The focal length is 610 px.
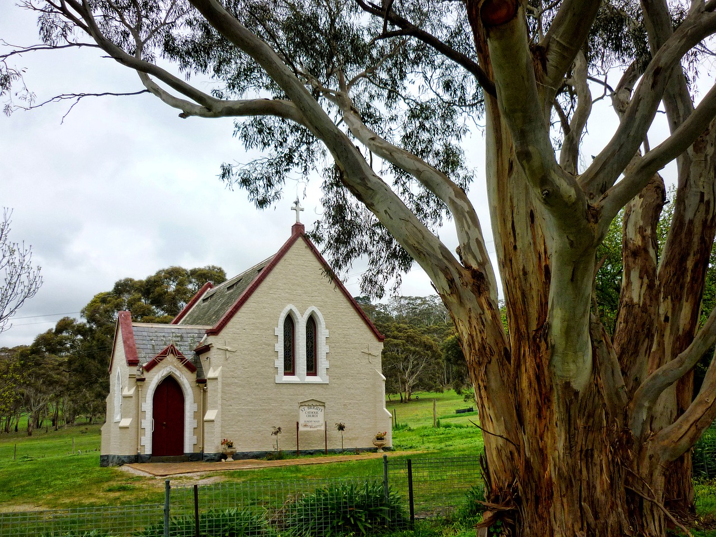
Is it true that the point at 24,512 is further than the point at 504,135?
Yes

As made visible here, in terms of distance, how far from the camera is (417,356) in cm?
4488

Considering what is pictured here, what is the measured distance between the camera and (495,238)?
231 inches

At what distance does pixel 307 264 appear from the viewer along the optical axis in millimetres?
21484

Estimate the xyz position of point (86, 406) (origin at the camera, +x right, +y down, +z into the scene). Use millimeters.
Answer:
(-20795, 10558, 46562)

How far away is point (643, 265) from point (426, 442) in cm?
1629

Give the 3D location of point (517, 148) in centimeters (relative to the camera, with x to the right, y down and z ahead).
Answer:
(99, -74, 377)

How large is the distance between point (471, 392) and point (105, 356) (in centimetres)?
2420

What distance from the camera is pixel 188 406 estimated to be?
63.8ft

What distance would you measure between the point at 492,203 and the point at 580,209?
6.63ft

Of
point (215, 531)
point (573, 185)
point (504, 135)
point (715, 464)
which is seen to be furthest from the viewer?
point (715, 464)

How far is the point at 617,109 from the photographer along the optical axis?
8094 mm

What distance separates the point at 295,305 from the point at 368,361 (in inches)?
133

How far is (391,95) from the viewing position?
1153 centimetres

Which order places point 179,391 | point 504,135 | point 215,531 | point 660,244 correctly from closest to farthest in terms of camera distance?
point 504,135
point 215,531
point 660,244
point 179,391

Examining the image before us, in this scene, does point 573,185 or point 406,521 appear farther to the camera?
point 406,521

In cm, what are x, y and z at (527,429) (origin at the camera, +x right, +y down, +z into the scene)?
(145, 138, 521)

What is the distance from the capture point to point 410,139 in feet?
36.5

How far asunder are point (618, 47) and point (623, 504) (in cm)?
736

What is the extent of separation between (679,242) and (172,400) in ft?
54.1

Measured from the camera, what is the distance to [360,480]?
10.1 meters

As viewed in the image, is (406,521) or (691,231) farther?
(406,521)

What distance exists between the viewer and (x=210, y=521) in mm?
7391
